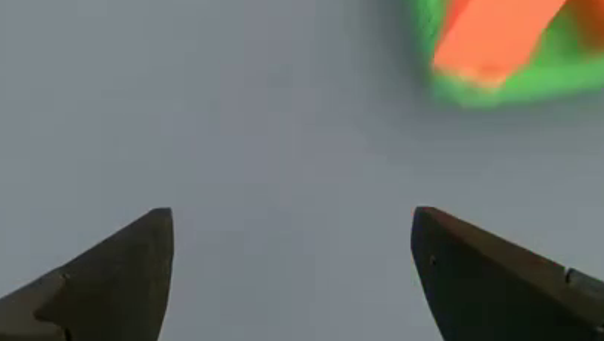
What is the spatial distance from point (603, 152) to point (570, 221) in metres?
0.038

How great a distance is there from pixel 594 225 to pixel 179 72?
213 mm

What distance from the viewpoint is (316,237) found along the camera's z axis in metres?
0.231

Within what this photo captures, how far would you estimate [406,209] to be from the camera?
0.779ft

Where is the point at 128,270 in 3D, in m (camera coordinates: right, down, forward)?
(-0.027, 0.016, 0.074)

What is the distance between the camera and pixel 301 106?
0.235 m

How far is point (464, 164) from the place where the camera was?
0.242 m

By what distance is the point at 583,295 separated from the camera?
0.071m

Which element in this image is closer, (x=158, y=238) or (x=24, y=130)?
(x=158, y=238)

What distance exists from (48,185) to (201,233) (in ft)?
0.254

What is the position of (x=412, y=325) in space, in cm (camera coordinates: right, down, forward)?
(5.0, 7.1, 23.4)

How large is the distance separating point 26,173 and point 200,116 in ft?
0.289

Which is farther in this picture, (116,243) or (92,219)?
(92,219)

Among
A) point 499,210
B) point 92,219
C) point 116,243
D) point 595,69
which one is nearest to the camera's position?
point 116,243

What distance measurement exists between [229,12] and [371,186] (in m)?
0.110

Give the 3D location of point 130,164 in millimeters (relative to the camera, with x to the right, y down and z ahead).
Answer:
(-83, -3, 223)

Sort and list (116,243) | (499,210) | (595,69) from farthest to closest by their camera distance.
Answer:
(499,210)
(595,69)
(116,243)

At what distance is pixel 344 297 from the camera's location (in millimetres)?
231

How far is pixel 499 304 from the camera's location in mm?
80

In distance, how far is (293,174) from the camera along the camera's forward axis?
0.232 m

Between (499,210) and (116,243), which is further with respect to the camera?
(499,210)

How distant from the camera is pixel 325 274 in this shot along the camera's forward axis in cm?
23.1

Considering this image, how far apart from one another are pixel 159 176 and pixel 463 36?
0.144m
